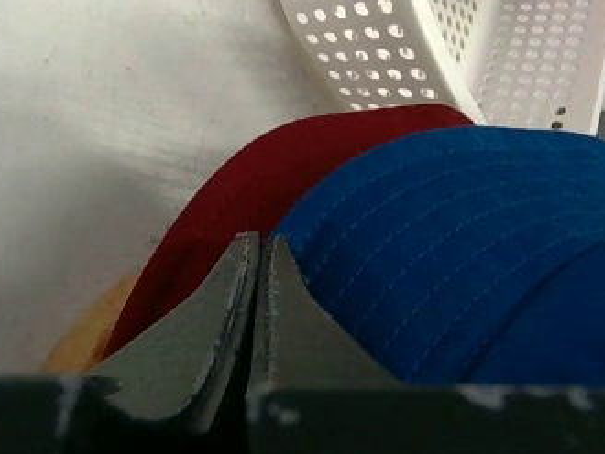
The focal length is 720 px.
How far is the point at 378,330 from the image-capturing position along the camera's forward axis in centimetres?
13.9

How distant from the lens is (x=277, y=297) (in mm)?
107

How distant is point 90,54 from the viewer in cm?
25.2

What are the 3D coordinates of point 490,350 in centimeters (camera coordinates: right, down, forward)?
(3.4, 2.2, 13.3)

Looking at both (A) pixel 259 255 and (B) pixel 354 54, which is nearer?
(A) pixel 259 255

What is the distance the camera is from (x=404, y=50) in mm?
284

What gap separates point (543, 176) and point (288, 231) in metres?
0.061

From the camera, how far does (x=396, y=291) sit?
0.144 m

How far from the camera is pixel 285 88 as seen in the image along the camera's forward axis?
33.7 cm

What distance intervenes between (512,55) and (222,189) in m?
0.358

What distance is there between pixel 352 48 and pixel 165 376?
9.86 inches

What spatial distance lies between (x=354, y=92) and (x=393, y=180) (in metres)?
0.183

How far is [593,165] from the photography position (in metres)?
0.173

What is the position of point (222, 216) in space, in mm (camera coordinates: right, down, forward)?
(-19, -3, 171)

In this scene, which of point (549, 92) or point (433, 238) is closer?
point (433, 238)

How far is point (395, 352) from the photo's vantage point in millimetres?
136

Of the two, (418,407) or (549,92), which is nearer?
(418,407)

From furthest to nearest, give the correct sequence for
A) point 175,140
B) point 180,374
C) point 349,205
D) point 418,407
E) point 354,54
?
point 354,54, point 175,140, point 349,205, point 180,374, point 418,407

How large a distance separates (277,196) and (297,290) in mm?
67

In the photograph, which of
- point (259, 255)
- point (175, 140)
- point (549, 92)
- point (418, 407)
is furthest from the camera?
point (549, 92)

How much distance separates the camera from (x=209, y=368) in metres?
0.081

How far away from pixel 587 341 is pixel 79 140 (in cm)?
18.3

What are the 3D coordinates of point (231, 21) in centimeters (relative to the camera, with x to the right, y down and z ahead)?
(-3.1, -9.0, 30.8)
